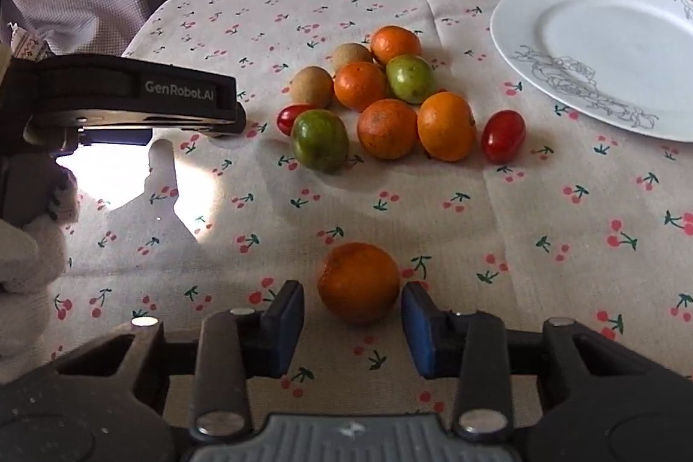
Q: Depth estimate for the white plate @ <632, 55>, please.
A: Depth: 24.2 centimeters.
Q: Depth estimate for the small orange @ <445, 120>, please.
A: Depth: 20.1 centimeters.
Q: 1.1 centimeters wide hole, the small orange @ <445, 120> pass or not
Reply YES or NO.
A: NO.
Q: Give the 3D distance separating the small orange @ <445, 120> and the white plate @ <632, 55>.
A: ~15.7 centimeters
